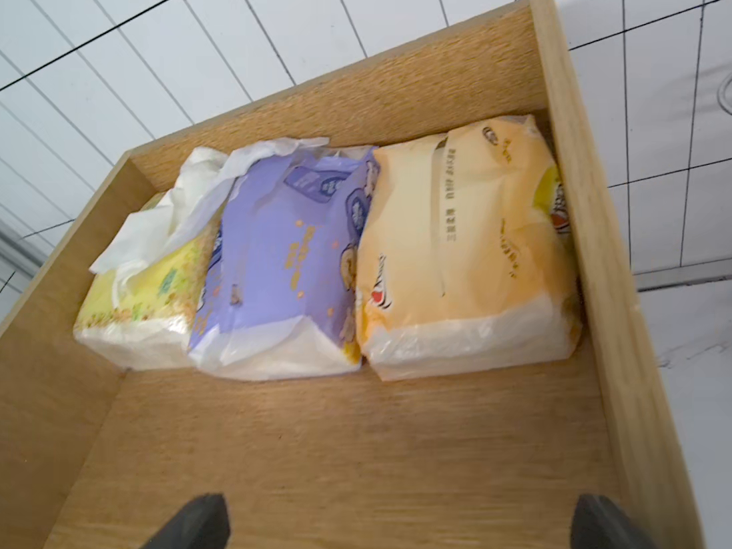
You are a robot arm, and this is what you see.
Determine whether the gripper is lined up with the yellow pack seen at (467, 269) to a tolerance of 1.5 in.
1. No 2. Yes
2. Yes
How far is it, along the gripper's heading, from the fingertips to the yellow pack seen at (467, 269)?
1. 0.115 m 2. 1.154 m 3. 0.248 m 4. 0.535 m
1. 0.115 m
